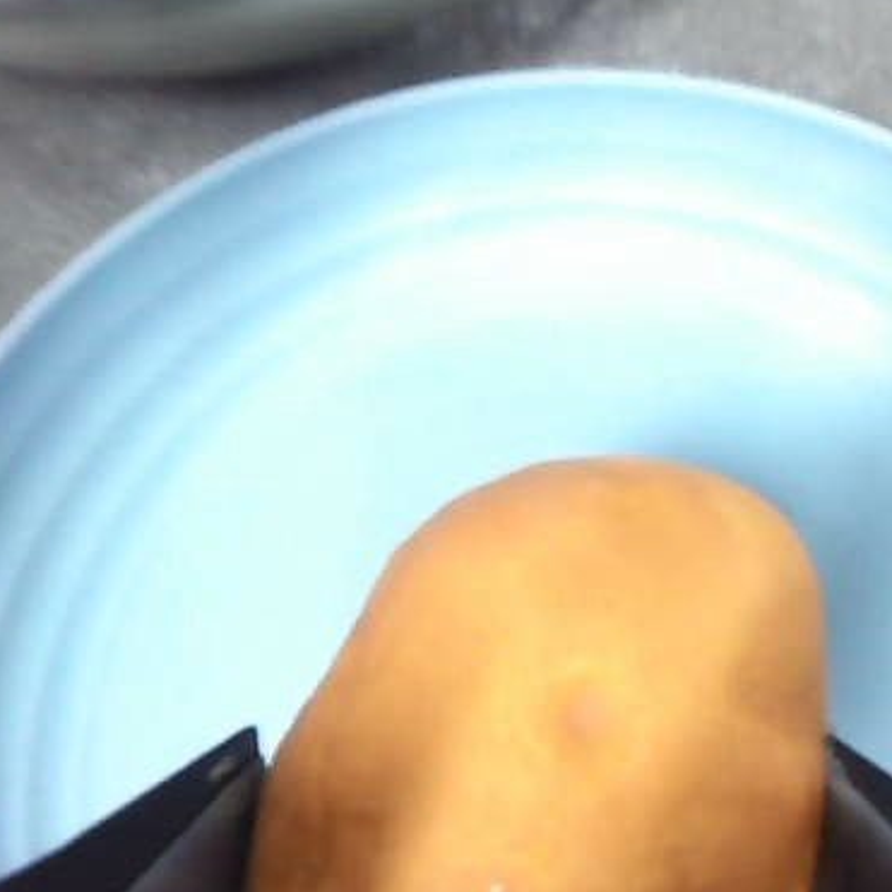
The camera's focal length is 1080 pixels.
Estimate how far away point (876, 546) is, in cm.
16.3
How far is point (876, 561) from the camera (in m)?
0.162
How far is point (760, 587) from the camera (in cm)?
11.7
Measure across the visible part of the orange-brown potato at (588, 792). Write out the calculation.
Actual size ~ 5.9 cm
Endpoints: (263, 792), (823, 792)
Apparent size = 823 - 263 = 560 px
